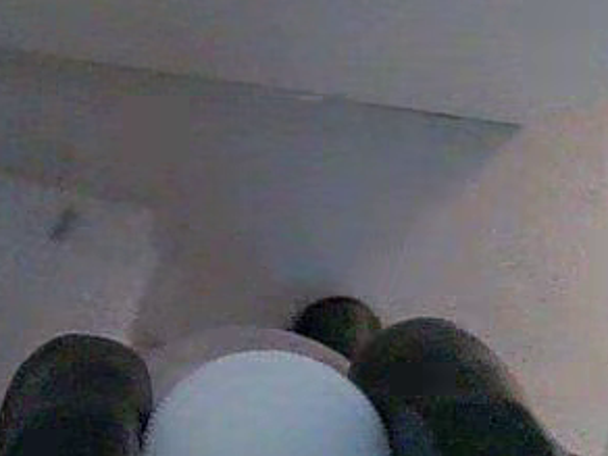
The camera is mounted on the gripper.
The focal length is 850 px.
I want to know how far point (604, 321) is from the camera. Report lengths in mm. 625mm
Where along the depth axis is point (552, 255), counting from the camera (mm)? 623mm
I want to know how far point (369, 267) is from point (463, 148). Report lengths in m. 0.104m
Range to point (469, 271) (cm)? 61.9cm
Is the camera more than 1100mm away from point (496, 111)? no
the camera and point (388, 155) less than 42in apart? yes
